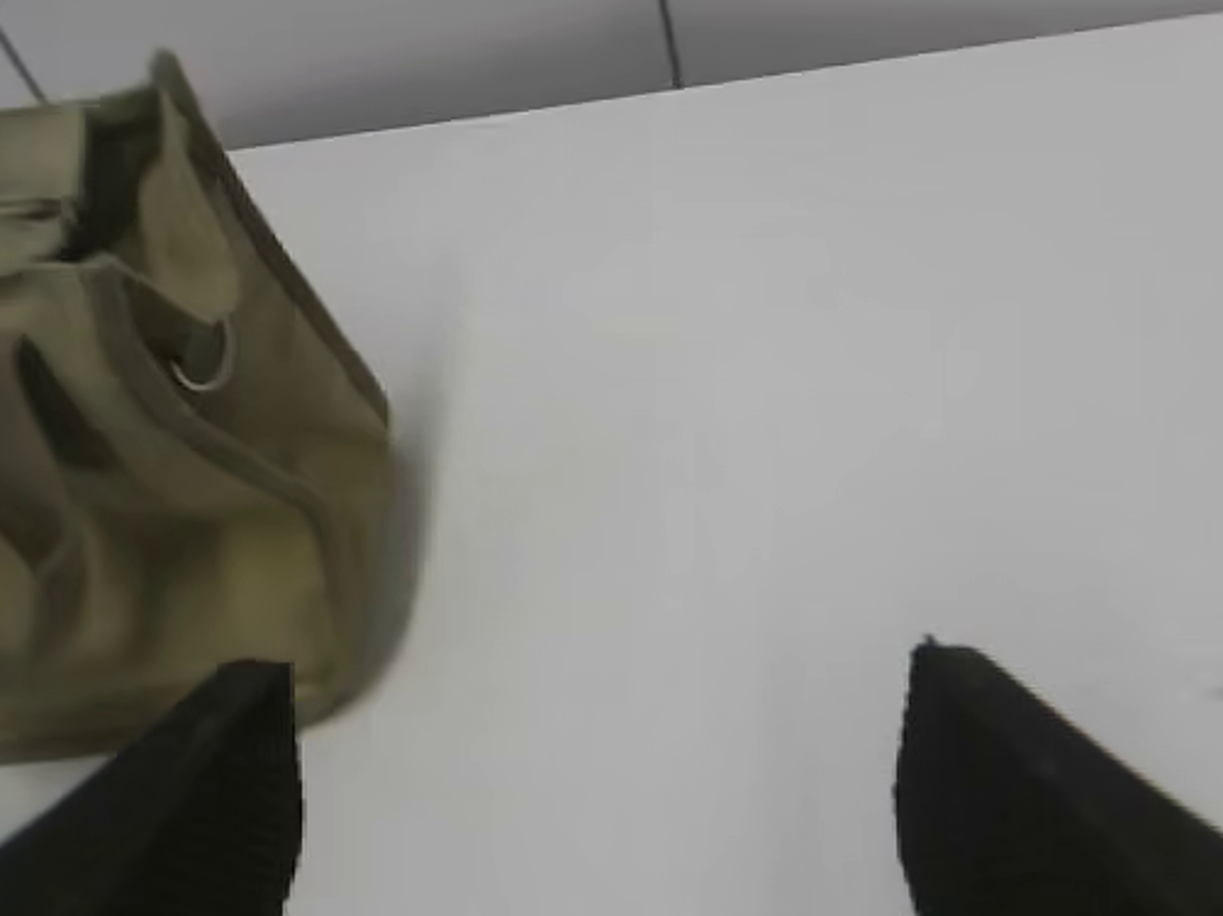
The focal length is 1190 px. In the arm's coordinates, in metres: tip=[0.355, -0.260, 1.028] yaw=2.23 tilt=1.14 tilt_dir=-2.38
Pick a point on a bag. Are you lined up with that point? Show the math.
Bag: at (49, 449)
Going straight down, the gripper lands: below the picture
Error right in the picture ≈ -0.191 m
Error up in the picture ≈ 0.188 m
Picture right, in the arm's axes = (cos(yaw), sin(yaw)) = (cos(2.23), sin(2.23)) = (-0.612, 0.790)
Picture up, in the arm's axes = (-sin(yaw), cos(yaw)) = (-0.790, -0.612)
Move = error right * picture right + error up * picture up = -0.191 * (-0.612, 0.790) + 0.188 * (-0.790, -0.612) = (-0.032, -0.266) m
Goal = tip + move = (0.355, -0.260) + (-0.032, -0.266) = (0.323, -0.526) m
Distance to move = sqrt((-0.032)^2 + (-0.266)^2) = 0.268 m
Lined up (within 0.02 m)? 0.268 >= 0.02, so no
